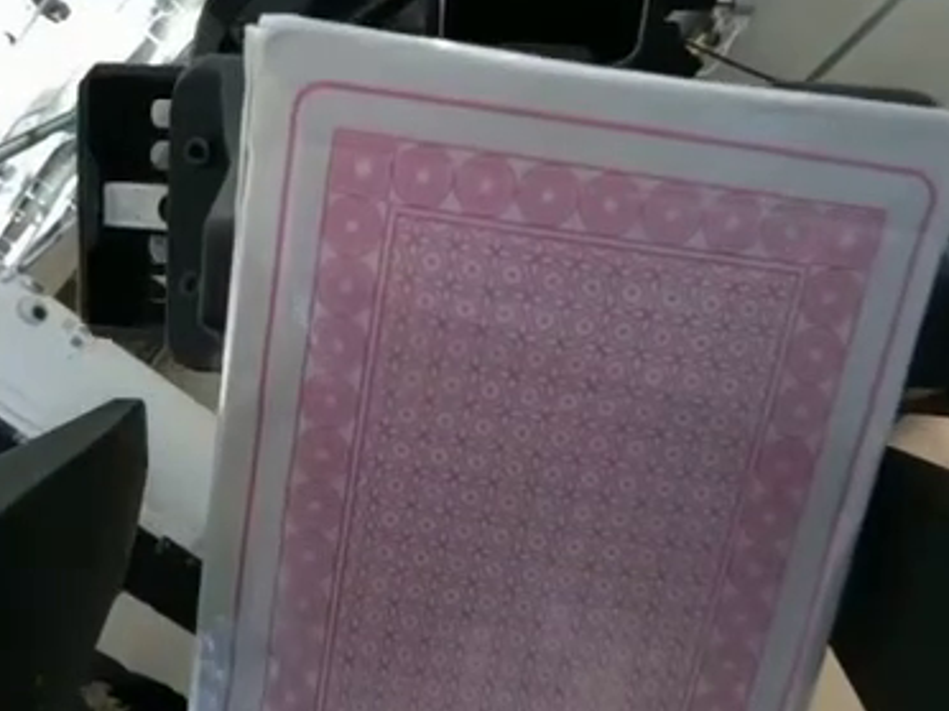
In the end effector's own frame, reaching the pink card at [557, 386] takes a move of 0.7 cm right, 1.8 cm up and 2.1 cm back.
